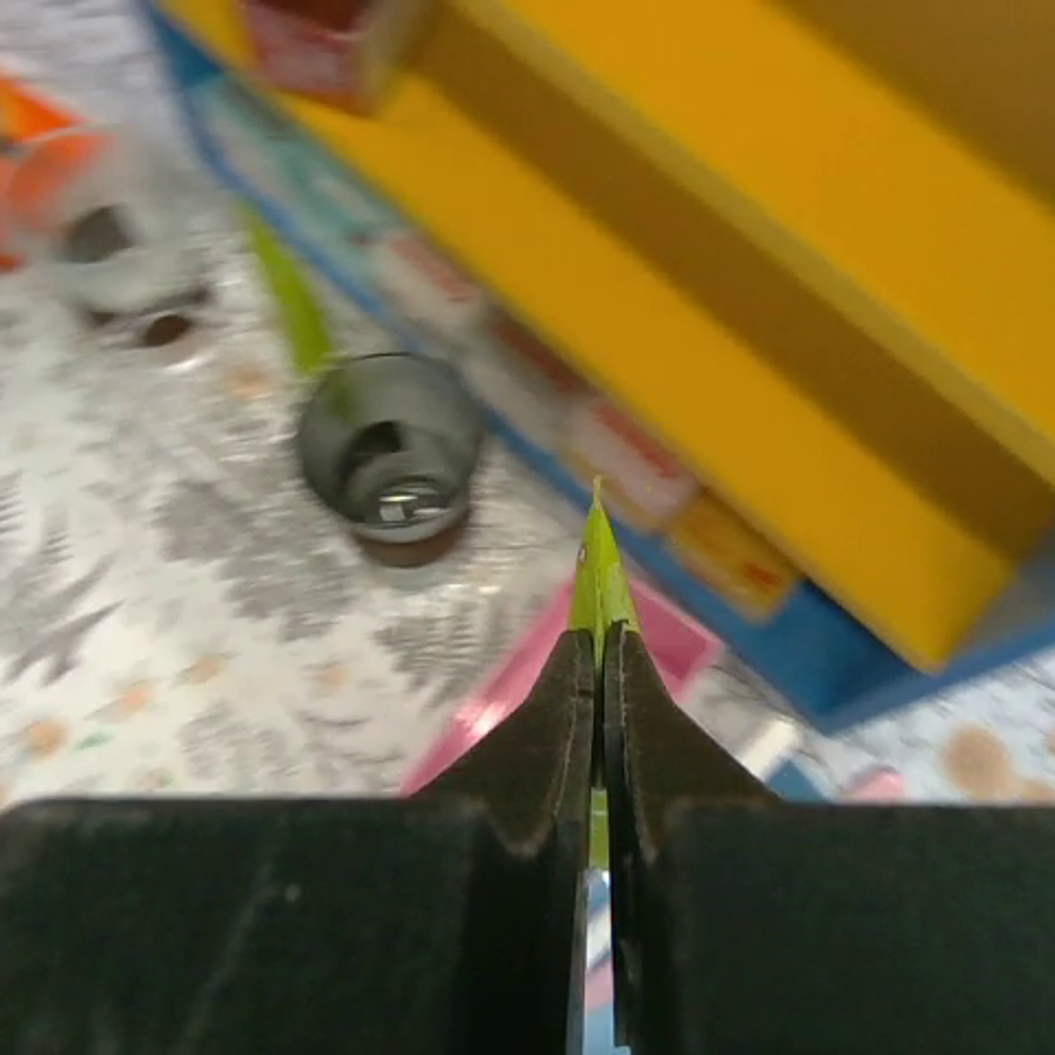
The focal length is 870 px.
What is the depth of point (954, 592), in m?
0.336
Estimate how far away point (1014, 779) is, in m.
0.459
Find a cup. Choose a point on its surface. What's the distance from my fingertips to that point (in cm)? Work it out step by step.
Where the fingertips would meet: pixel (603, 648), depth ≈ 14.9 cm
Cup: pixel (387, 423), depth ≈ 41.1 cm
Ahead = object depth - fingertip depth = 41.1 - 14.9 = 26.2 cm
Right of the fingertips ≈ -10.5 cm
Down from the fingertips ≈ -7.3 cm
Straight-line distance = √(ahead² + right² + down²) = √(26.2² + (-10.5)² + (-7.3)²) = 29.2 cm
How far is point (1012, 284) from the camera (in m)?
0.224
